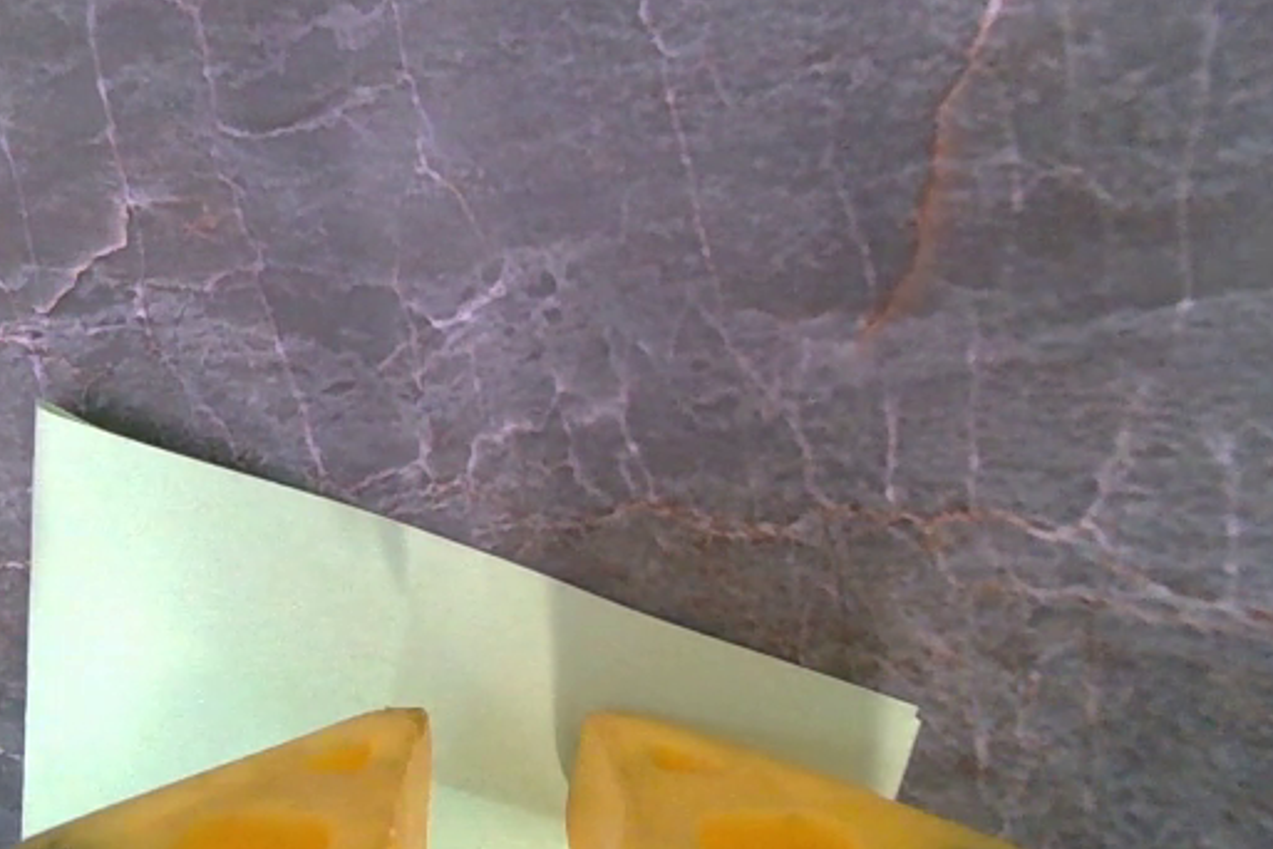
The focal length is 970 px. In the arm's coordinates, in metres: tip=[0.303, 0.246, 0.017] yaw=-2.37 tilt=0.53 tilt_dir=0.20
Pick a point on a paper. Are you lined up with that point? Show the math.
Paper: pixel (222, 614)
Going straight down, the gripper lands at: (519, 749)
Error right in the picture: about -0.035 m
Error up in the picture: about 0.008 m
Picture right, in the arm's axes = (cos(yaw), sin(yaw)) = (cos(-2.37), sin(-2.37)) = (-0.717, -0.697)
Picture up, in the arm's axes = (-sin(yaw), cos(yaw)) = (0.697, -0.717)
Move = error right * picture right + error up * picture up = -0.035 * (-0.717, -0.697) + 0.008 * (0.697, -0.717) = (0.031, 0.019) m
Target = tip + move = (0.303, 0.246) + (0.031, 0.019) = (0.334, 0.265) m
Distance to move = sqrt(0.031^2 + 0.019^2) = 0.036 m
Lined up (within 0.02 m)? 0.036 >= 0.02, so no
